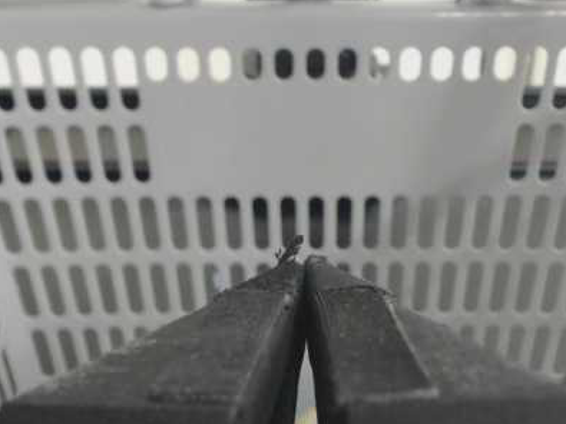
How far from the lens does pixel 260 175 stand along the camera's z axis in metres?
0.47

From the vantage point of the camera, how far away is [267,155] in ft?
1.51

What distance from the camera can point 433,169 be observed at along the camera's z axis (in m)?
0.47

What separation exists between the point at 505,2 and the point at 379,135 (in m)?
0.09

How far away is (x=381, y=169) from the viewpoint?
0.47 metres

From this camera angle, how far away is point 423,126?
0.45m

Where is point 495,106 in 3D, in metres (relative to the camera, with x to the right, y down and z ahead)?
(0.105, -0.052, 0.448)

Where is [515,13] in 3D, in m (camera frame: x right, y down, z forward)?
(0.104, -0.089, 0.407)

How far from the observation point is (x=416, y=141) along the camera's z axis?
45.7 centimetres

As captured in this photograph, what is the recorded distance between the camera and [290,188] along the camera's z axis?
1.540ft

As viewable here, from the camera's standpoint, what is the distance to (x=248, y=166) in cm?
46.2

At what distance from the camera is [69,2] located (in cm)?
40.8

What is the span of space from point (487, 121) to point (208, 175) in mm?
143

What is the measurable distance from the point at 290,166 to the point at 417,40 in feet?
0.30

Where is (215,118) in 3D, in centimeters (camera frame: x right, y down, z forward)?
(-3.3, -4.6, 44.8)
